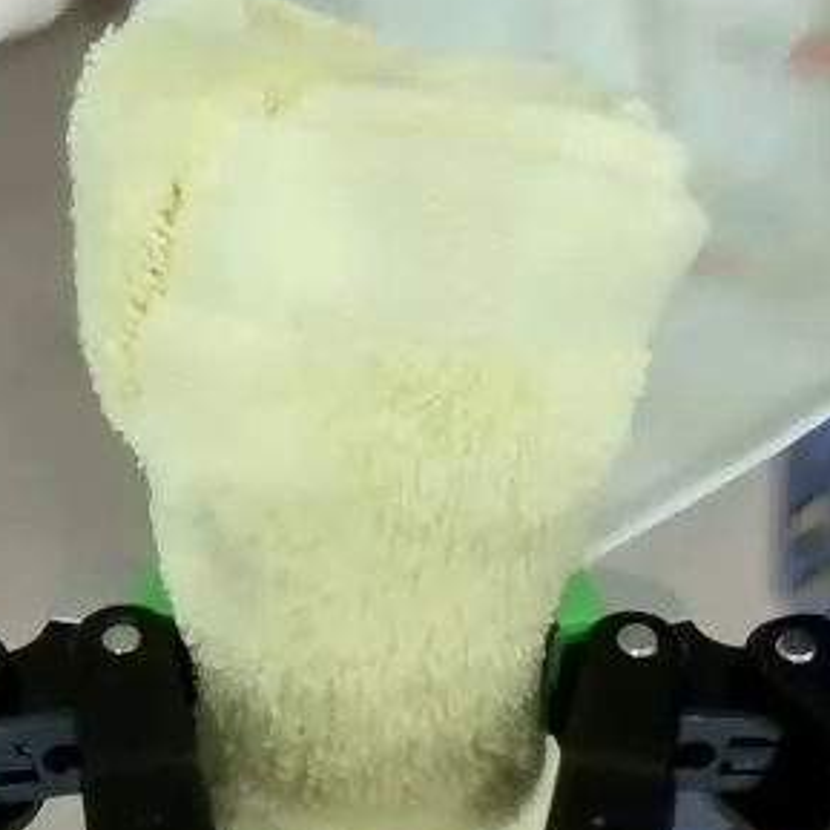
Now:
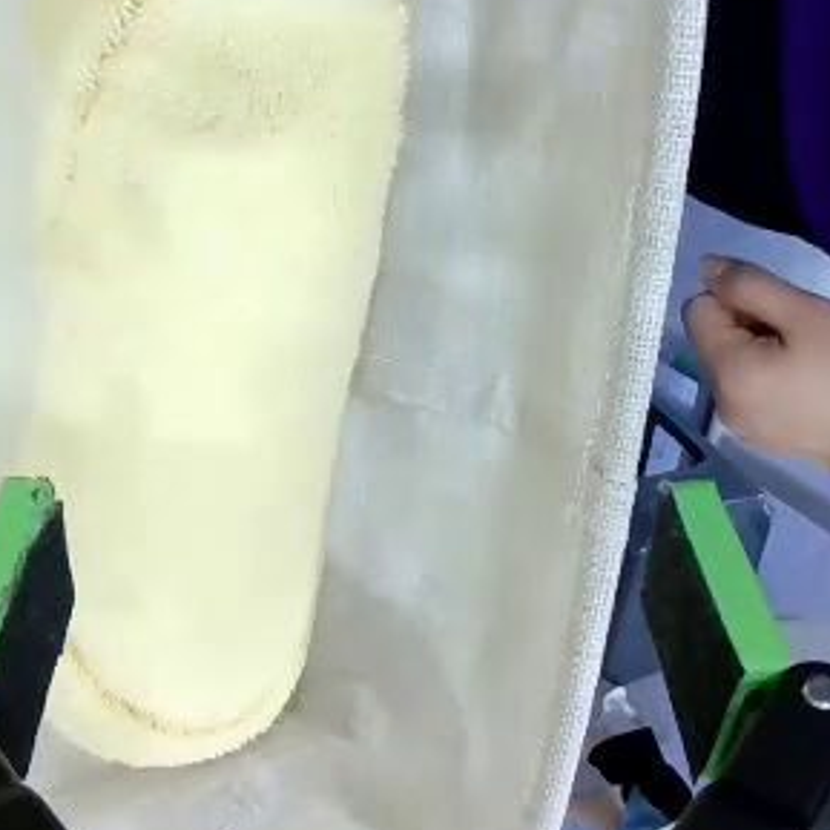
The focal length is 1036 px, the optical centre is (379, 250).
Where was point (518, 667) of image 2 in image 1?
out of view
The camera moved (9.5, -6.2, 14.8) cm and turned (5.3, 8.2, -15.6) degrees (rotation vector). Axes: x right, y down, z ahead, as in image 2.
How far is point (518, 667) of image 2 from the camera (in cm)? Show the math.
Match in image 1: out of view, so can't triangulate
Depth by eye ≈ 22.6 cm
